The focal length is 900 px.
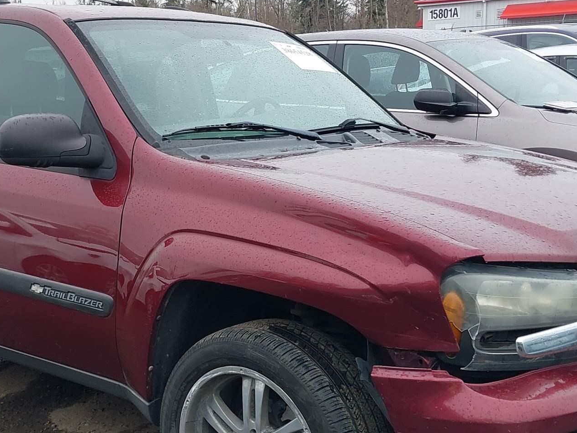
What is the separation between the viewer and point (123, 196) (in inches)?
122

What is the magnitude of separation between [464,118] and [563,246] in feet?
12.4

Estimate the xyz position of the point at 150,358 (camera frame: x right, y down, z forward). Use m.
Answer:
(-0.48, 0.49, 3.05)

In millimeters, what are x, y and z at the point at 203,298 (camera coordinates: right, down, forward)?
(-291, 280, 3028)

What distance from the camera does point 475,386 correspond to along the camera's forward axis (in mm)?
2468

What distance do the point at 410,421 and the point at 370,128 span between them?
1.73 meters

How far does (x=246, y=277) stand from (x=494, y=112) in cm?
394

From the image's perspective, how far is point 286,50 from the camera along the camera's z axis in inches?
166

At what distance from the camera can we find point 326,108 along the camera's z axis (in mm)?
3935

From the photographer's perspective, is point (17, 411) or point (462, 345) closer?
point (462, 345)

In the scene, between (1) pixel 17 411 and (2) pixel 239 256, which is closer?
(2) pixel 239 256

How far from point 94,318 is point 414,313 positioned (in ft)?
4.15

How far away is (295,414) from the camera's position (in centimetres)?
269

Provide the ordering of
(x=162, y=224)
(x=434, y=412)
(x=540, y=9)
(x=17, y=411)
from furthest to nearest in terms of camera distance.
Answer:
(x=540, y=9) → (x=17, y=411) → (x=162, y=224) → (x=434, y=412)

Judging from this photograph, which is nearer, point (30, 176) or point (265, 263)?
point (265, 263)

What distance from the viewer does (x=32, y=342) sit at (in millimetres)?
3459

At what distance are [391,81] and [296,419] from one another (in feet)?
14.3

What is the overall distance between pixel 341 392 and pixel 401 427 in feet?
0.65

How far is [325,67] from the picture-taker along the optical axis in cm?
432

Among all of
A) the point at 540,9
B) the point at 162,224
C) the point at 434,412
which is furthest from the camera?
the point at 540,9

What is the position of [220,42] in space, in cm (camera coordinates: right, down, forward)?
(-30, -74, 391)

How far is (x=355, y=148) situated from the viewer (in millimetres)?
3480

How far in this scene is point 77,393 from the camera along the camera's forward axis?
446 centimetres
